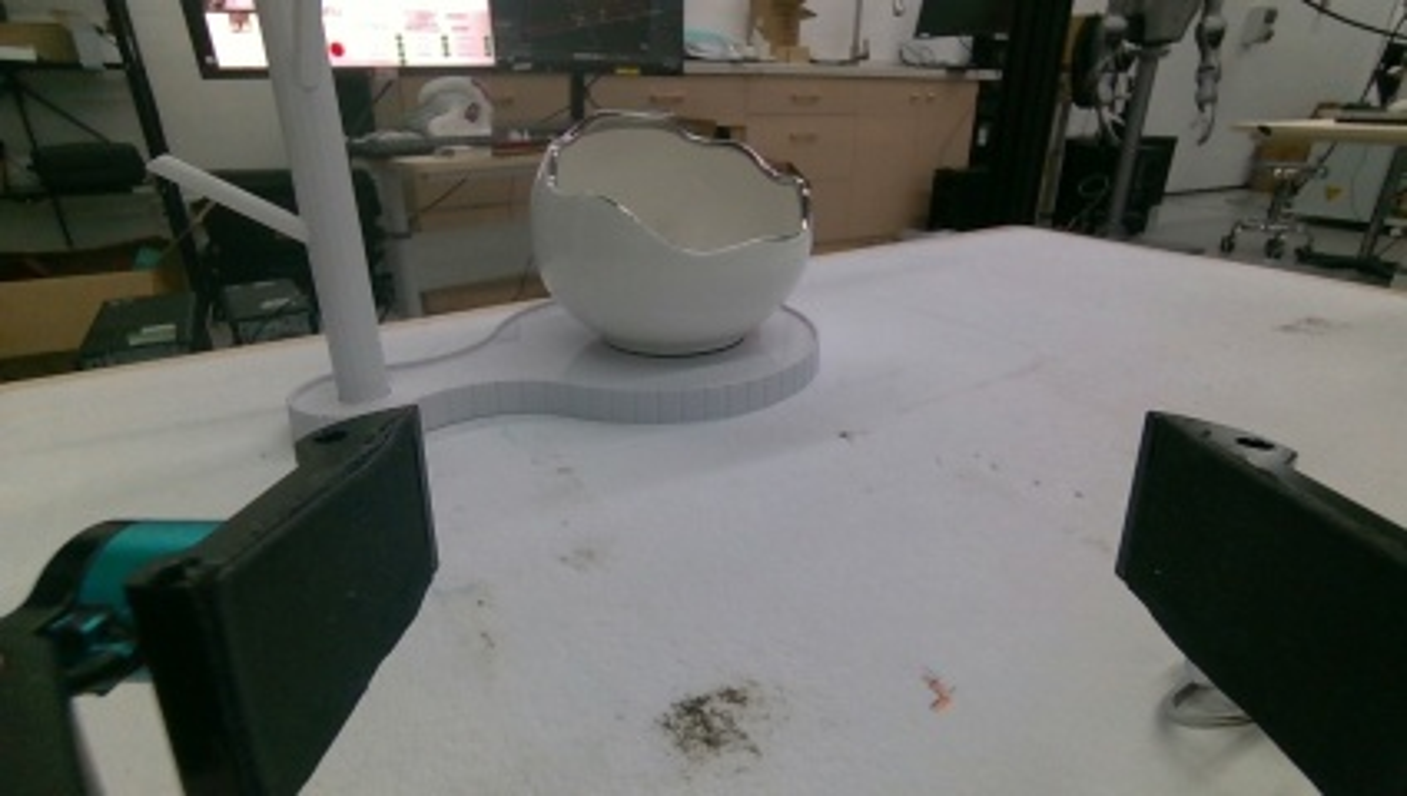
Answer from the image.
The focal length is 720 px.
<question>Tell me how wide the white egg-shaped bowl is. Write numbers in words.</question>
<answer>five inches</answer>
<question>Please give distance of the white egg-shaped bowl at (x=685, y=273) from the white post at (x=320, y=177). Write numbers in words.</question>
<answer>six inches</answer>
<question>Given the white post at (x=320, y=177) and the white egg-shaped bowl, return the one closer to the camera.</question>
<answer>the white post</answer>
